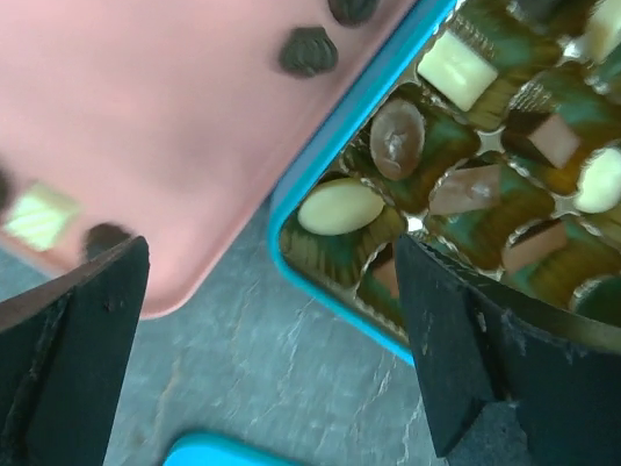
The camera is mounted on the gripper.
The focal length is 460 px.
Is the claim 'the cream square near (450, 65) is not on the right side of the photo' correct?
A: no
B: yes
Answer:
A
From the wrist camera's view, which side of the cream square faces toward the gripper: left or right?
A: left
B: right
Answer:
A
